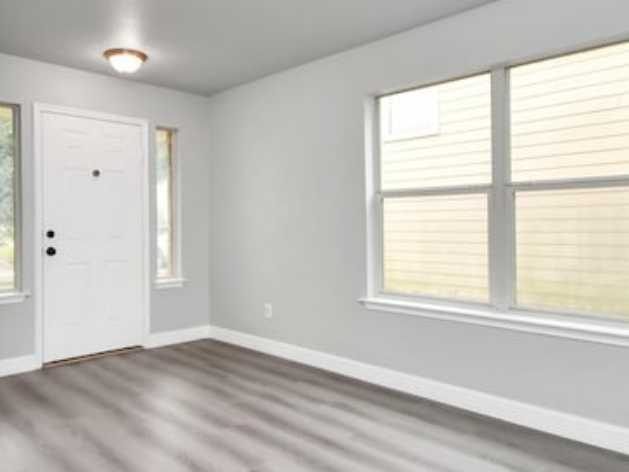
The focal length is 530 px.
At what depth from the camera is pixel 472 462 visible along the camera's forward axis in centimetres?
282

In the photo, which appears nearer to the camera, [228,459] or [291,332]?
[228,459]

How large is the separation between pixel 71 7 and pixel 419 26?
2328mm

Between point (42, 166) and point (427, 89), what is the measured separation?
312cm

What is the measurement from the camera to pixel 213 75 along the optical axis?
468cm

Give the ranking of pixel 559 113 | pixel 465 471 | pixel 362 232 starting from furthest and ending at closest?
pixel 362 232, pixel 559 113, pixel 465 471

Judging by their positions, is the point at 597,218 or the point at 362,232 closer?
the point at 597,218

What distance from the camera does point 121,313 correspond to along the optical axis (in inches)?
188

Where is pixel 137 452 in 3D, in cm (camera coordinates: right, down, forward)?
(-94, 114, 275)

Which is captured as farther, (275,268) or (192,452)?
(275,268)

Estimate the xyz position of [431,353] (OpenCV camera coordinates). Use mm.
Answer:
(768, 790, 3748)

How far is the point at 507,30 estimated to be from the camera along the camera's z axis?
335 cm

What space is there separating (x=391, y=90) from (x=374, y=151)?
47 centimetres

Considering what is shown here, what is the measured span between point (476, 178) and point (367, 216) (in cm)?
85

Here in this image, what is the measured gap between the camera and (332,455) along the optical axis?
9.23 ft

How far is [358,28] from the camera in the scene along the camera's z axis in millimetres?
3722

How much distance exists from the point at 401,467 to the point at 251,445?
30.9 inches

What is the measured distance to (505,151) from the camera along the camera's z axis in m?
3.49

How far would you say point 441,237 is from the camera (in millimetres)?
3812

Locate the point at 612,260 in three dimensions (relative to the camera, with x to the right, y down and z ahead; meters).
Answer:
(1.61, 0.13, 3.14)

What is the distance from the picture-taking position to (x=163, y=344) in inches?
199

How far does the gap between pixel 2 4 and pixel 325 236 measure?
112 inches

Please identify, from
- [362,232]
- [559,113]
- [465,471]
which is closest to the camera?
[465,471]
